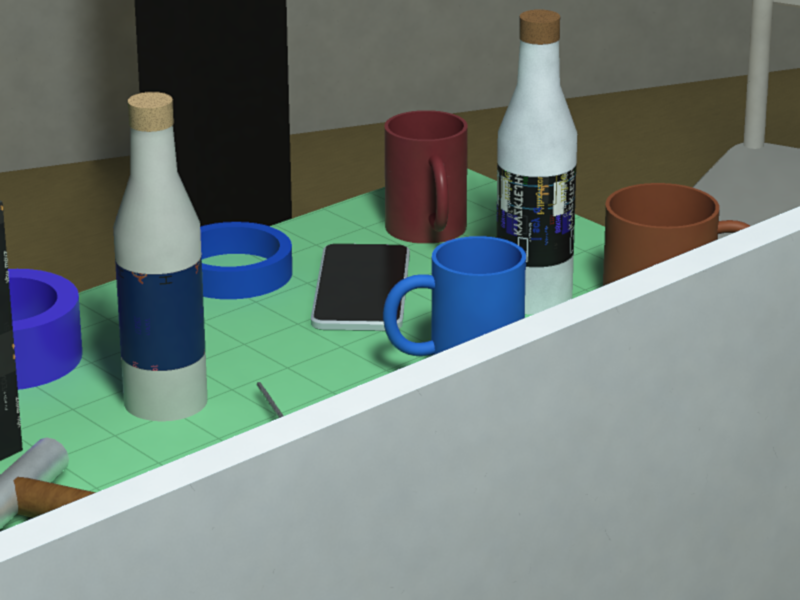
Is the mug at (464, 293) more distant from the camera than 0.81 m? yep
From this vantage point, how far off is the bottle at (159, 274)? Its depth is about 1.68 m.
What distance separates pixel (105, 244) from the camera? It's about 4.19 m away.
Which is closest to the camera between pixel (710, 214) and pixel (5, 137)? Pixel (710, 214) is closer to the camera.
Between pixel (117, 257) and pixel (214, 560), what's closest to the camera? That would be pixel (214, 560).
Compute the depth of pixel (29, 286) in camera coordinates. 1.83 m, roughly.
